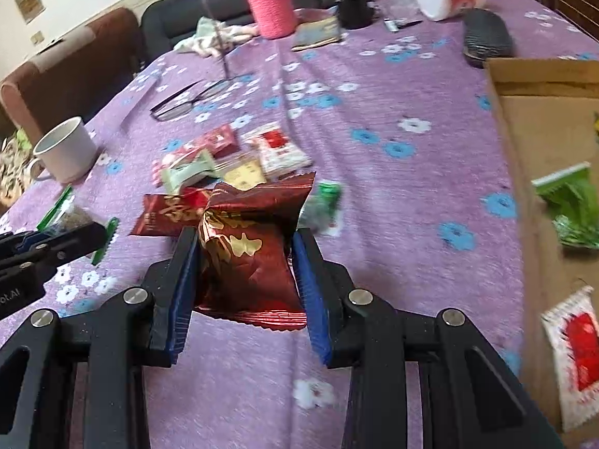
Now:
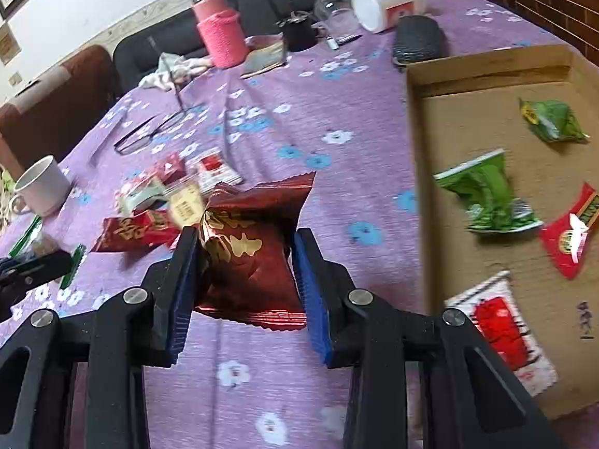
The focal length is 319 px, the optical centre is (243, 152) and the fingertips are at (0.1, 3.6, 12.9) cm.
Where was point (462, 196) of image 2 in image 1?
[552, 206]
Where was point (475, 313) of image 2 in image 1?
[567, 327]
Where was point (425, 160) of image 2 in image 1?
[518, 162]
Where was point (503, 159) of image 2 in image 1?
[588, 173]
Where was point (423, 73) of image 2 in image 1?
[502, 70]
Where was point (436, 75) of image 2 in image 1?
[514, 74]
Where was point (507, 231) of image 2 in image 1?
[592, 246]
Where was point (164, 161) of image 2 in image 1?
[215, 133]
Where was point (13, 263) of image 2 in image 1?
[42, 237]
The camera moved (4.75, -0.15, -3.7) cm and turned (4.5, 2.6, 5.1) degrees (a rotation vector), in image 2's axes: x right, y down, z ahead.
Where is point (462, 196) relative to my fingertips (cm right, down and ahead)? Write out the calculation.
Match in image 1: (552, 206)
Lens distortion: too large to triangulate
Depth by eye: about 16.9 cm
Right of the camera: about 14.2 cm
Down from the camera: about 2.8 cm
From the fingertips = (right, down, depth) - fingertips = (14.2, 2.8, 16.9) - (0.1, 3.6, 12.9) = (14.1, -0.8, 4.0) cm
Between the fingers? no
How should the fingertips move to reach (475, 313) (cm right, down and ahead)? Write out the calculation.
Match in image 1: (567, 327)
Lens distortion: too large to triangulate
Depth by eye: about 11.0 cm
Right of the camera: about 11.4 cm
Down from the camera: about 7.8 cm
From the fingertips = (right, down, depth) - fingertips = (11.4, 7.8, 11.0) - (0.1, 3.6, 12.9) = (11.3, 4.2, -1.9) cm
Between the fingers? no
